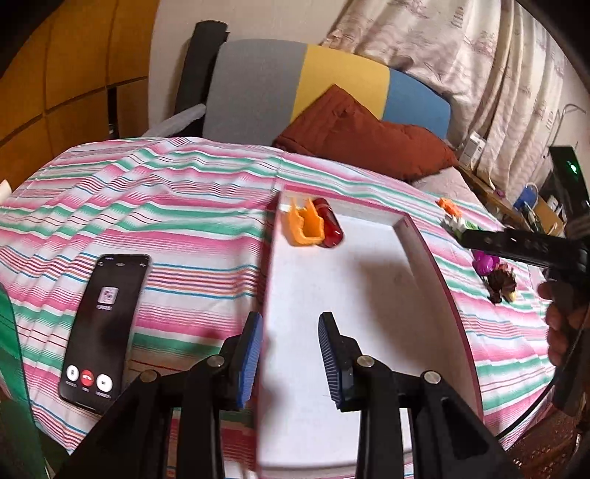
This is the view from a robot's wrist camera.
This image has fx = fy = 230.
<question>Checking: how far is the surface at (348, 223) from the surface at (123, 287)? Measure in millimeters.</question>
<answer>271 millimeters</answer>
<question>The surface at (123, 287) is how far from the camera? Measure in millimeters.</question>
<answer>164 millimeters</answer>
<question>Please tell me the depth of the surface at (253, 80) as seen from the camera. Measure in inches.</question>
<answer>28.1 inches</answer>
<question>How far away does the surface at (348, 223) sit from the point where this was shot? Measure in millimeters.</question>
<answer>291 millimeters</answer>
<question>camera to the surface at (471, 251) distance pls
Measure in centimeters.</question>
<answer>35.0 centimeters</answer>
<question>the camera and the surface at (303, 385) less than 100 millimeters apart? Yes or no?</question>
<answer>no</answer>
